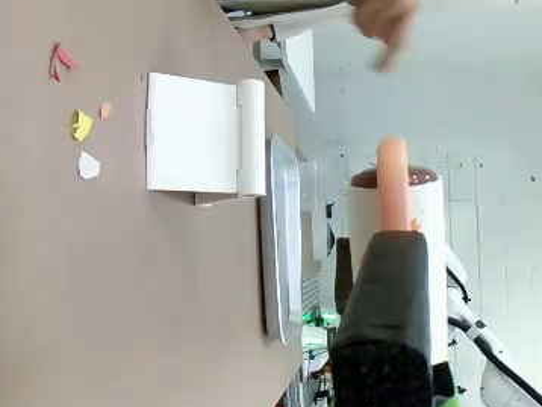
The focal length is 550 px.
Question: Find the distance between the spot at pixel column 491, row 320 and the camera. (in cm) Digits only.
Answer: 386.4

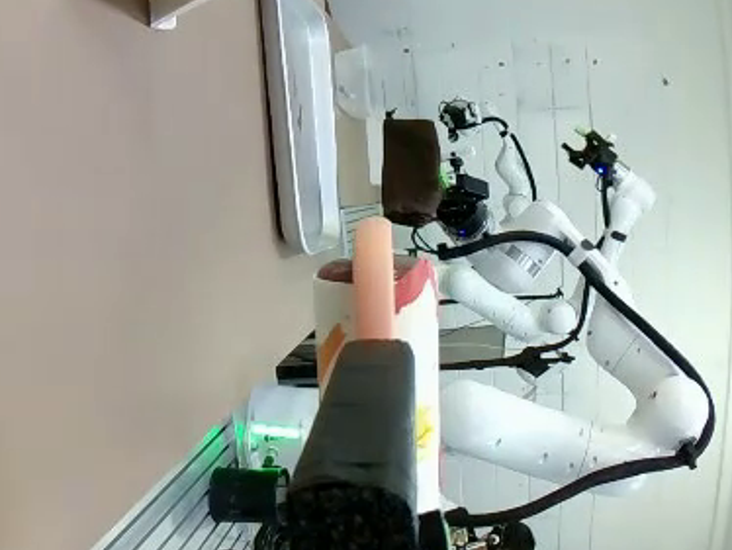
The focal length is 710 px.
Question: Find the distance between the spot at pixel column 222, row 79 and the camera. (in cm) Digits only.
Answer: 66.1

